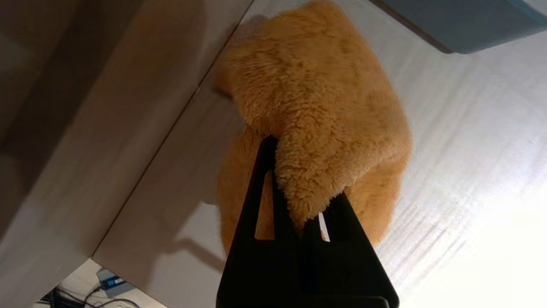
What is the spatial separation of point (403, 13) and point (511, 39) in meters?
0.076

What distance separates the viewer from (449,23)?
224 mm

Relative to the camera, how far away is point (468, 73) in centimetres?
26.4

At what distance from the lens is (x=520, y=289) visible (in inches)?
11.35

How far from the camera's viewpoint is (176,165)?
0.864ft

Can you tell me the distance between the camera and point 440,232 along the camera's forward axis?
27.9 cm

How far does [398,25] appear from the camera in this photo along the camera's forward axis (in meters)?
0.258

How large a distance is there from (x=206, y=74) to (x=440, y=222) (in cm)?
23.3

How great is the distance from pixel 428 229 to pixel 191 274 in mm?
210

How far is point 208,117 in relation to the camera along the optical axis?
0.850 feet

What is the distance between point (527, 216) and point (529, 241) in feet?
0.074

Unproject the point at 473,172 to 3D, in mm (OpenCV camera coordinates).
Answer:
(169, 16, 274)

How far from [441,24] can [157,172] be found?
0.245m

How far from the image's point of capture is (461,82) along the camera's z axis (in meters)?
0.265

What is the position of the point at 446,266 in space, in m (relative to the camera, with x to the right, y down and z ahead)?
(0.152, 0.099, 0.283)

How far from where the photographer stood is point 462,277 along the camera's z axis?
28.5 centimetres

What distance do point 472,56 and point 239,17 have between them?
189mm

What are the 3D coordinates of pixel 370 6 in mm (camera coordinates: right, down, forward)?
(77, -116, 255)
